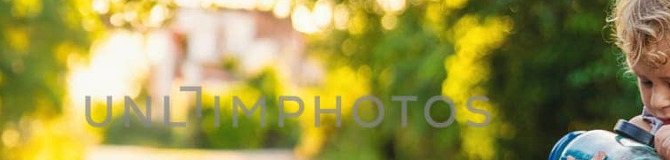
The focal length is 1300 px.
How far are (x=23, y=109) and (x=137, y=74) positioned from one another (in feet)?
103

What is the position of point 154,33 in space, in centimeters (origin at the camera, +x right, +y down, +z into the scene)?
(-175, -45, 1255)

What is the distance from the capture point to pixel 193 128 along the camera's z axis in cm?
4889

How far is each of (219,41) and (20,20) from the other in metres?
38.8

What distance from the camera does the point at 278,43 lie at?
51961mm

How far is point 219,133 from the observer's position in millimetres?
48929

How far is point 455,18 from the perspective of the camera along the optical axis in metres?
13.0

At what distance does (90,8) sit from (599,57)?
5.52m

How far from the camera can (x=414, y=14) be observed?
44.5 ft

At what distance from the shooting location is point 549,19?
1132 centimetres

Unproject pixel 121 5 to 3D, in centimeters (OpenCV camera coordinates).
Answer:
(-197, -68, 1188)

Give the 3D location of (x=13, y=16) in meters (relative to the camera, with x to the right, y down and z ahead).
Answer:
(-3.52, -0.70, 14.10)

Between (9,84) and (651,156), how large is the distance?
12.7 m

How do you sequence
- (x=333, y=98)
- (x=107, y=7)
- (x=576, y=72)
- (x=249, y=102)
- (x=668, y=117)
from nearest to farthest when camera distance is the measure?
(x=668, y=117), (x=576, y=72), (x=107, y=7), (x=333, y=98), (x=249, y=102)

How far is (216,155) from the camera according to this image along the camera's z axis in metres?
40.9

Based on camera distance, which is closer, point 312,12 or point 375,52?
point 312,12

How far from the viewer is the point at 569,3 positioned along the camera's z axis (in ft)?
36.7

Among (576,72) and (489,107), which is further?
(489,107)

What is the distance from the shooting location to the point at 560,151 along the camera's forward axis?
228cm

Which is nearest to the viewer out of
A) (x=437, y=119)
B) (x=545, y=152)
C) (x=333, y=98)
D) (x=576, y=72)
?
(x=576, y=72)

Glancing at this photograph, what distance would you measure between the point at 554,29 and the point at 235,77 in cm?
4031

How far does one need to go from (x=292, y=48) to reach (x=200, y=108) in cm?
577

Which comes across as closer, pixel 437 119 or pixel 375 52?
pixel 375 52
